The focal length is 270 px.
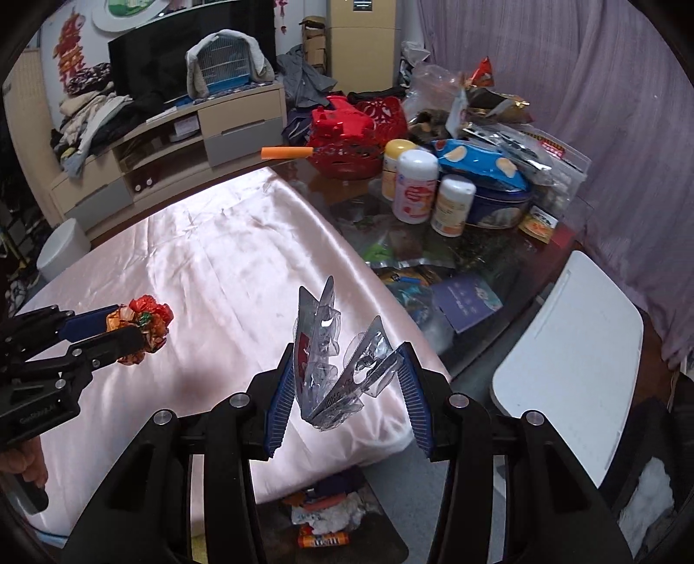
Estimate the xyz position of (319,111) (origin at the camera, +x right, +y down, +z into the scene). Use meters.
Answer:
(-0.051, -0.331, 0.429)

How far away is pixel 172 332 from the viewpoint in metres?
0.26

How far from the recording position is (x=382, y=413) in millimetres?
215

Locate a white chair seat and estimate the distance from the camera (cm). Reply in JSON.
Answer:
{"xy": [568, 360], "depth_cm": 35.6}

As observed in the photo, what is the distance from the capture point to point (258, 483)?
0.563 feet

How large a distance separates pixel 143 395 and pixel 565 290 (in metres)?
0.78

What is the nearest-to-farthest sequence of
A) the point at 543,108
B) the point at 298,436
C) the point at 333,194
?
the point at 298,436, the point at 333,194, the point at 543,108

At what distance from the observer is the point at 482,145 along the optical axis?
0.34 m

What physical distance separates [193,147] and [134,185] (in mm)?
432

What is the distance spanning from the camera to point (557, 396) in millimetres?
318

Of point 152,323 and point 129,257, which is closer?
point 152,323

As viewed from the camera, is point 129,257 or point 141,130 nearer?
point 129,257

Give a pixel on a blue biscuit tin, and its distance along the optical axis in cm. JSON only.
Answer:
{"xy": [499, 204], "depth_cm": 35.6}

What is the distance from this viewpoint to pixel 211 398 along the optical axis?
0.22 metres

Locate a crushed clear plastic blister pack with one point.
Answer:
[312,368]

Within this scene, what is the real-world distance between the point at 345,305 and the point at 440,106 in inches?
17.90

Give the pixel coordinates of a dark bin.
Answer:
[330,516]

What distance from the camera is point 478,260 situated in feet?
1.15

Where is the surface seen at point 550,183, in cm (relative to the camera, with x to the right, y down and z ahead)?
(39.8, -19.9, 38.0)

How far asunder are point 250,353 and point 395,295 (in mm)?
175

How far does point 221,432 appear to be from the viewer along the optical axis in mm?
61

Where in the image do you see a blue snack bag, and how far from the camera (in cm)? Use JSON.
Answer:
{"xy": [477, 161], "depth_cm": 30.6}

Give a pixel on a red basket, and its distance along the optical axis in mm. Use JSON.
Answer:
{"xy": [347, 143], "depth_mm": 377}
